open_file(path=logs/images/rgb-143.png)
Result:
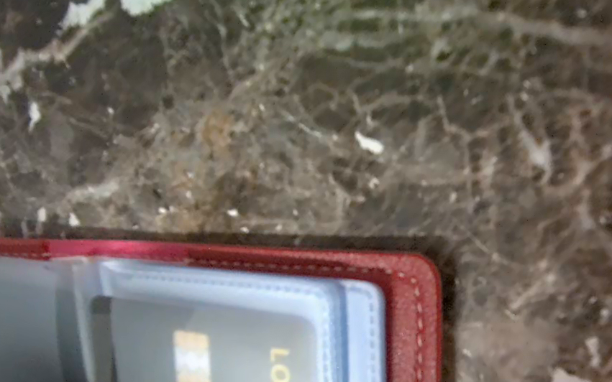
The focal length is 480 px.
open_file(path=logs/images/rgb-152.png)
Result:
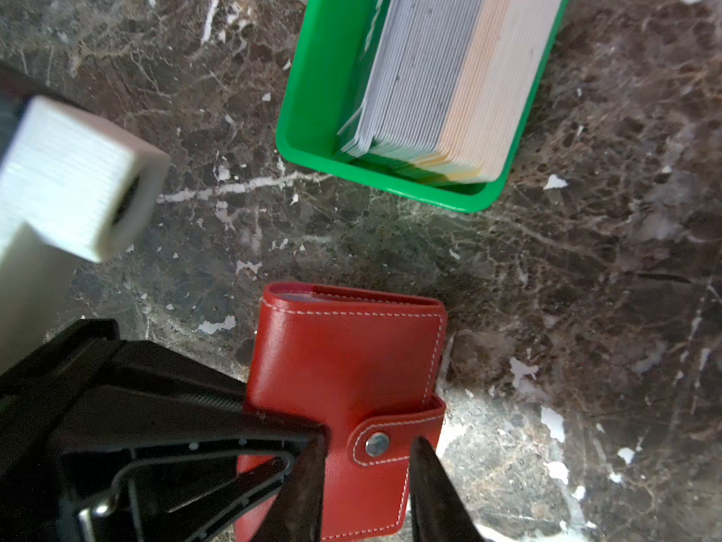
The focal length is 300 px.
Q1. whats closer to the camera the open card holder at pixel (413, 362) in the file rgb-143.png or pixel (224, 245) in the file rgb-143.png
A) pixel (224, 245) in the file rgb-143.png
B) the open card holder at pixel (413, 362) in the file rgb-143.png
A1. B)

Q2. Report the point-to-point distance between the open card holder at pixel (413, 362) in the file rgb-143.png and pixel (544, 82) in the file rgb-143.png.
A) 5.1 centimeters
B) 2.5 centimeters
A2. A)

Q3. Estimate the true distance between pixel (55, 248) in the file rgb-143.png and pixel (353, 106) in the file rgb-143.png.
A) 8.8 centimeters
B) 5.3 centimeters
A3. A)

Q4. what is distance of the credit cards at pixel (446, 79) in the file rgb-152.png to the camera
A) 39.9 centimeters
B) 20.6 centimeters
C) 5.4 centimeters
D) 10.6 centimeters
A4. D)

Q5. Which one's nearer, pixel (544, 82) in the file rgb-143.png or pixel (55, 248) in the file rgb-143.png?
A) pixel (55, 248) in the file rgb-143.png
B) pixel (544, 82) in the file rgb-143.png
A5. B)

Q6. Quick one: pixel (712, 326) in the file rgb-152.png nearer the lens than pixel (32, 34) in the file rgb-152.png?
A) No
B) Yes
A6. B)

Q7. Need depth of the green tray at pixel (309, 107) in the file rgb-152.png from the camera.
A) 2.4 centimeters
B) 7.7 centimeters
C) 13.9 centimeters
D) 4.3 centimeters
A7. C)

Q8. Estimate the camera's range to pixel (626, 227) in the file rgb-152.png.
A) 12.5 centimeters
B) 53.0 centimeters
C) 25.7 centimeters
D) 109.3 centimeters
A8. A)

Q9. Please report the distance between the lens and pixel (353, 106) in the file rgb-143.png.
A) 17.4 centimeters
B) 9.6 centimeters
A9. B)

